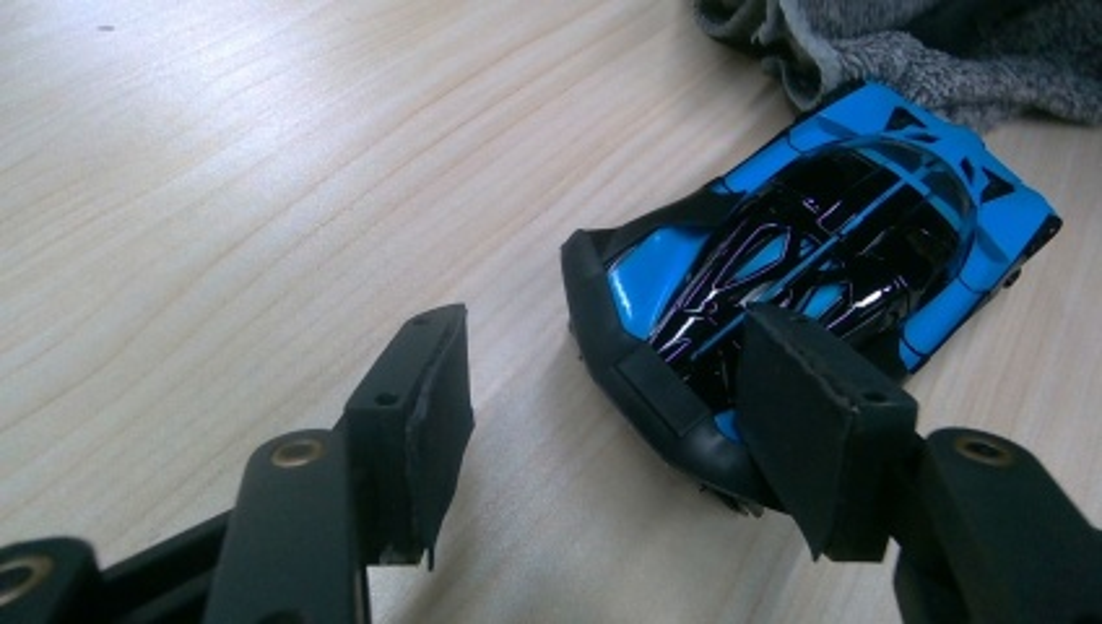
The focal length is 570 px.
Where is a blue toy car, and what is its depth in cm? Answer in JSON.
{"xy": [869, 227], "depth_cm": 13.3}
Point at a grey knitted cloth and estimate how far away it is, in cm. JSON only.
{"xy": [988, 58], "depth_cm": 19.4}
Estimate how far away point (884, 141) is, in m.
0.151
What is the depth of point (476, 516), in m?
0.118
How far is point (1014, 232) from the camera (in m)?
0.140
